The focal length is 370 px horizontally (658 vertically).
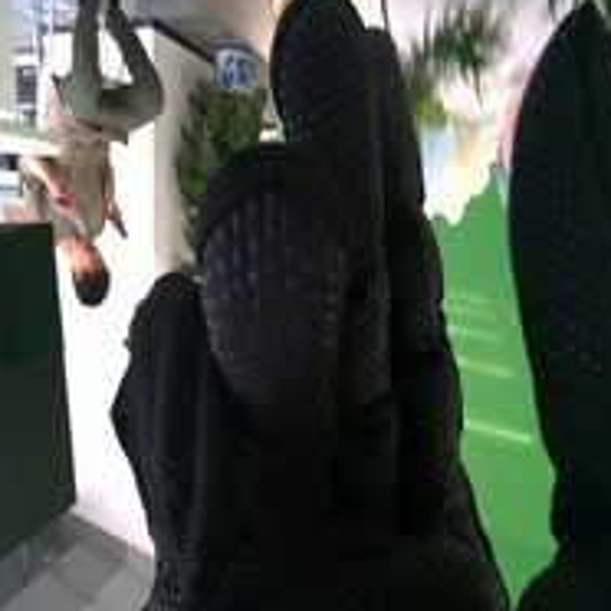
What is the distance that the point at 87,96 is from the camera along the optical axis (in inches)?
77.17

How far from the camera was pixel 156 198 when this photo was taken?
9.173 feet

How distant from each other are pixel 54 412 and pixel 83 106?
1527 millimetres

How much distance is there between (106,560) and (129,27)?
2.321 meters

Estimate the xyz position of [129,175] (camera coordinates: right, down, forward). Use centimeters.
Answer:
(-131.5, -54.6, 282.1)

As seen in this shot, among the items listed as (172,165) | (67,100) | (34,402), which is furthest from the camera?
(172,165)

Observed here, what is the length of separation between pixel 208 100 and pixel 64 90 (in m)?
1.126

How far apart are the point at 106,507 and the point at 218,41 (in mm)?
2366

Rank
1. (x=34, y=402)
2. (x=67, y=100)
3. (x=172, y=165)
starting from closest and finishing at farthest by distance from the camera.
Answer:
(x=34, y=402), (x=67, y=100), (x=172, y=165)

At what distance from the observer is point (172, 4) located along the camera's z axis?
239.6 centimetres

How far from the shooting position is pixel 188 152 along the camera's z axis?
2.942 metres

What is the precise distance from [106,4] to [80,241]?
81.3 cm

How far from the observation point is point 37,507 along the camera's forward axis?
0.742 metres

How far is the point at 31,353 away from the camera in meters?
0.739

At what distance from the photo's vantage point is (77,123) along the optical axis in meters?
2.080

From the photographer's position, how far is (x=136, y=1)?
239.4 centimetres

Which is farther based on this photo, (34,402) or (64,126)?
(64,126)

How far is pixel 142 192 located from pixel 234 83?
2.728 feet

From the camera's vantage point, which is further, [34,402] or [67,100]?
[67,100]

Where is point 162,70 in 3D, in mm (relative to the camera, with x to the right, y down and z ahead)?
(-1028, -951, 2716)

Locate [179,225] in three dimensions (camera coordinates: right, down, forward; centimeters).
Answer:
(-100.3, -35.9, 298.5)

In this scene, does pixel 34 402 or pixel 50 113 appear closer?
pixel 34 402

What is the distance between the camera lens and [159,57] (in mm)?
2677
